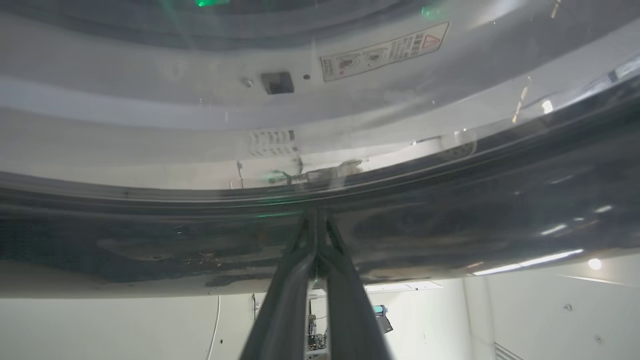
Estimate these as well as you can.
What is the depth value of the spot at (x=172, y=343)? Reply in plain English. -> The spot at (x=172, y=343) sits about 700 mm away.
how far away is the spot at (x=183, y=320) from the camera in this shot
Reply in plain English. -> I'd estimate 790 mm.
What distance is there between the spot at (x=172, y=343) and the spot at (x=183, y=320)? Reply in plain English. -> Around 93 mm, point to point.
